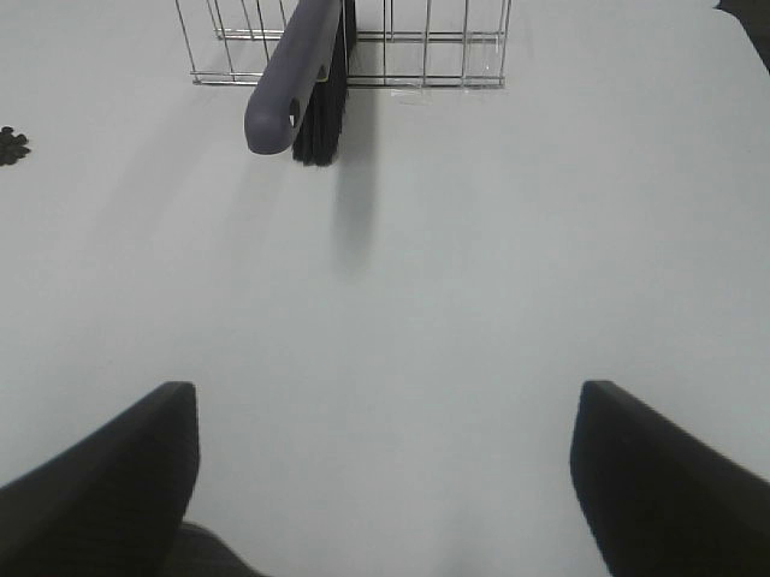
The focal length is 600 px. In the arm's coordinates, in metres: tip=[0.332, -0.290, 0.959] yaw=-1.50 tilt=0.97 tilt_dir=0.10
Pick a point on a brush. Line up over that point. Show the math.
Brush: at (295, 72)
Where the gripper would land: below the picture
Offset right in the picture: about -0.053 m
Offset up in the picture: about 0.265 m
Picture right, in the arm's axes = (cos(yaw), sin(yaw)) = (cos(-1.50), sin(-1.50)) = (0.071, -0.997)
Picture up, in the arm's axes = (-sin(yaw), cos(yaw)) = (0.997, 0.071)
Move = offset right * picture right + offset up * picture up = -0.053 * (0.071, -0.997) + 0.265 * (0.997, 0.071) = (0.260, 0.072) m
New position = tip + move = (0.332, -0.290) + (0.260, 0.072) = (0.592, -0.218) m
Distance to move = sqrt(0.260^2 + 0.072^2) = 0.270 m
Already lined up (within 0.02 m)? 0.270 >= 0.02, so no
